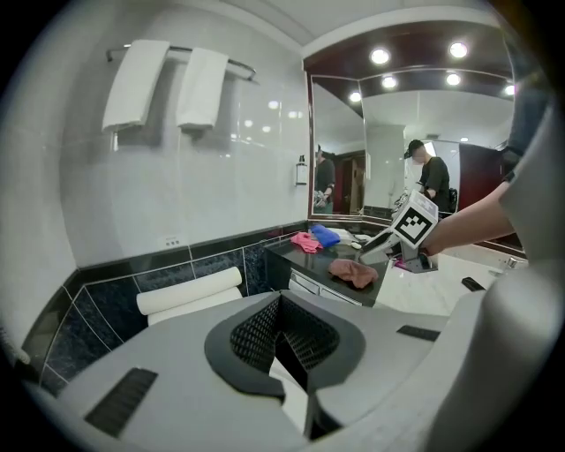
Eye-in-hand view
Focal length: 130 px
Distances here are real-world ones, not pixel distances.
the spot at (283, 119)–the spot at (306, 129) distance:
192 millimetres
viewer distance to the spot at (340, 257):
565 millimetres
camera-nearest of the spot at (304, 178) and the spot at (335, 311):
the spot at (335, 311)
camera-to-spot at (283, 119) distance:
598 millimetres
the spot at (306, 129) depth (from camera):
718 millimetres
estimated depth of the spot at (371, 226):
782 millimetres
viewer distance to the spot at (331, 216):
851 millimetres
